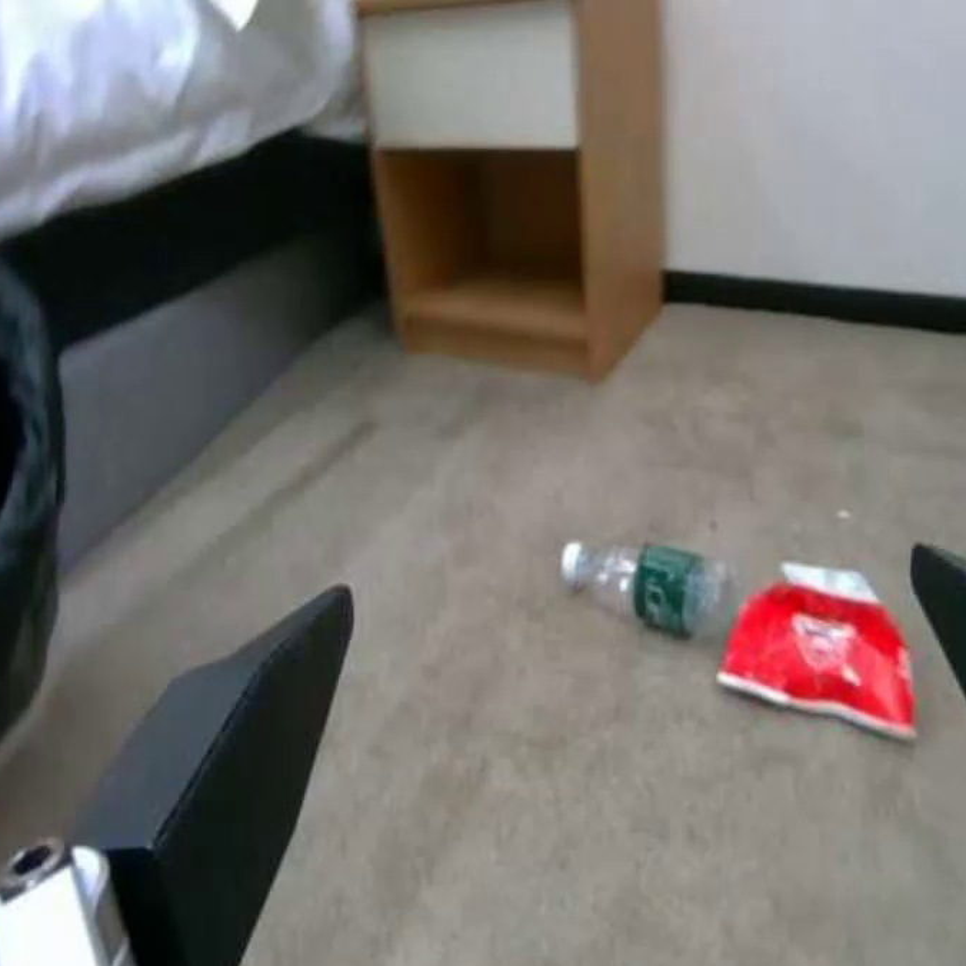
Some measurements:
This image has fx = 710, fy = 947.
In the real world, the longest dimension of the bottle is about 18cm.
